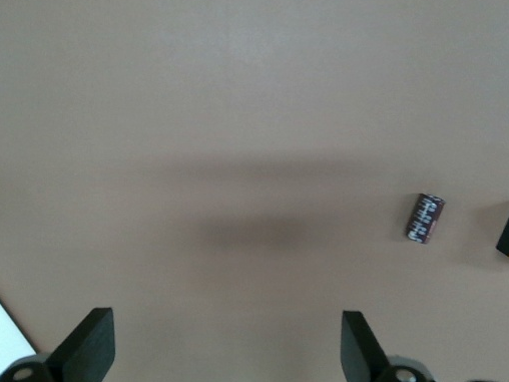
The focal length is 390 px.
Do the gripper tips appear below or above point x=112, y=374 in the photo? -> The gripper tips appear above point x=112, y=374 in the photo.
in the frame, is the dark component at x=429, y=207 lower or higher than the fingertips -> In the frame, the dark component at x=429, y=207 appears higher than the fingertips.
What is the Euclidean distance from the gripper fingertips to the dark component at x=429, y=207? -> 0.402 meters, roughly.
